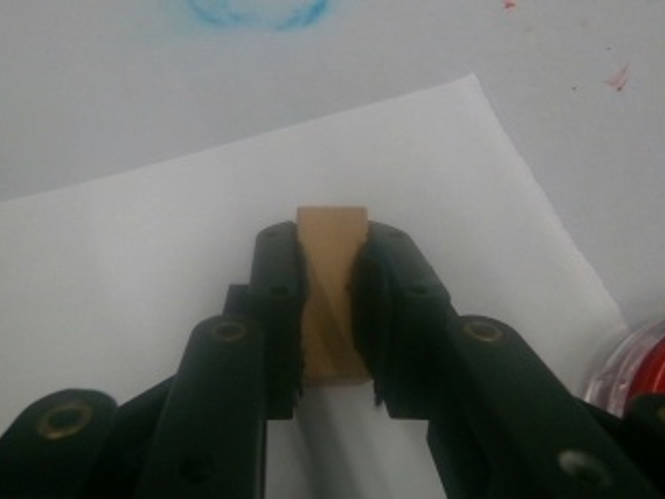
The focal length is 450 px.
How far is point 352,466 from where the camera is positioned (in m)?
0.099

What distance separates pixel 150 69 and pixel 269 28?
1.59 inches

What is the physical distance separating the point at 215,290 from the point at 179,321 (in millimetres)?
11

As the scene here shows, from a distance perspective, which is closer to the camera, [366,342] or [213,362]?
[213,362]

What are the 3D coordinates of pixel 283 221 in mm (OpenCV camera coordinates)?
(-13, -7, 116)

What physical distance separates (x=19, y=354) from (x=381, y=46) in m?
0.135

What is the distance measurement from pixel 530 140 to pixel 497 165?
15 millimetres

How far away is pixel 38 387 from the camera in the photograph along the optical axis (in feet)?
0.319

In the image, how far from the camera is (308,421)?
101 millimetres

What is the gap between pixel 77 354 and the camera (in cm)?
10.1

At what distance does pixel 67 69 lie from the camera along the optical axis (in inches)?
5.17

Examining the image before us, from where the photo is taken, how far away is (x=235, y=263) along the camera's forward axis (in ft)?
0.373

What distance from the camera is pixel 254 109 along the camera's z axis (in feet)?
0.434

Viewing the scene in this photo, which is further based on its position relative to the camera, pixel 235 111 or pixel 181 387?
pixel 235 111

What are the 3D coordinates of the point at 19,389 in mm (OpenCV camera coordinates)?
(-72, 32, 96)

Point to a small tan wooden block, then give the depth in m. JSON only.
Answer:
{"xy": [333, 287], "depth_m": 0.096}

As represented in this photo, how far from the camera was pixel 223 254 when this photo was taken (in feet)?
0.374

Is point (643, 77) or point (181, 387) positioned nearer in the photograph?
point (181, 387)
